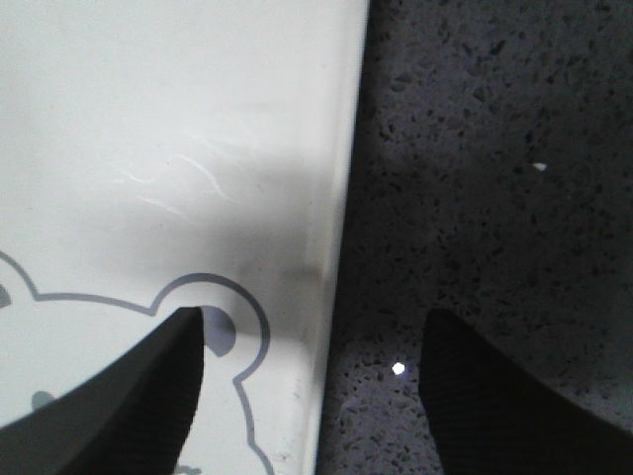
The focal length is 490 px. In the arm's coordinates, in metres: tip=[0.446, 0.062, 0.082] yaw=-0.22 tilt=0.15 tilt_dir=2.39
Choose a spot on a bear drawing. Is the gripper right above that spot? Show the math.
Bear drawing: at (246, 327)
Going straight down, the gripper lands at: (313, 341)
Gap right in the image ~ -0.020 m
Gap up in the image ~ -0.007 m, after correcting for the viewing angle (in raw pixels, the point is above the landing spot)
Image right, in the arm's axes = (cos(yaw), sin(yaw)) = (cos(-0.22), sin(-0.22)) = (0.976, -0.218)
Image up, in the arm's axes = (-sin(yaw), cos(yaw)) = (0.218, 0.976)
Move = gap right * image right + gap up * image up = -0.020 * (0.976, -0.218) + (-0.007) * (0.218, 0.976) = (-0.021, -0.002) m
Goal = tip + move = (0.446, 0.062) + (-0.021, -0.002) = (0.425, 0.060) m
Length of the move = sqrt((-0.021)**2 + (-0.002)**2) = 0.021 m
Lined up (within 0.02 m)? 0.021 >= 0.02, so no
